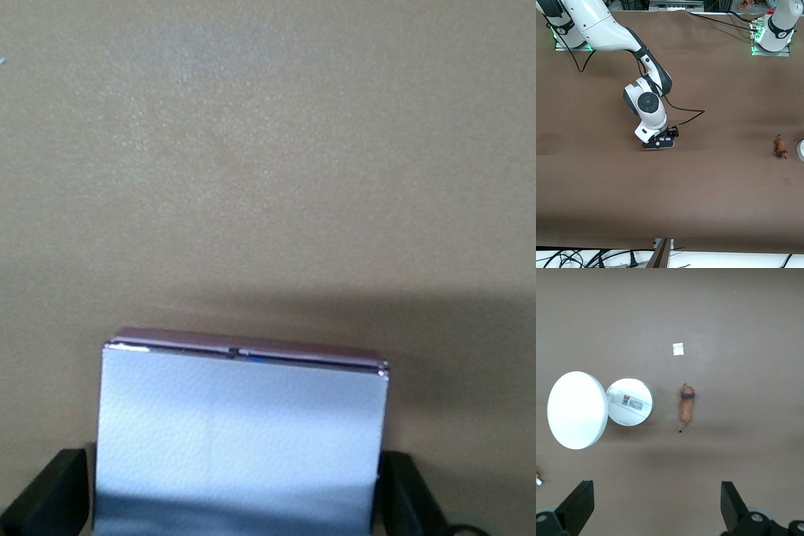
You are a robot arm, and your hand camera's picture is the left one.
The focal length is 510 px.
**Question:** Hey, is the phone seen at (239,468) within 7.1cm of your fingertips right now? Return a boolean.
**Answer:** true

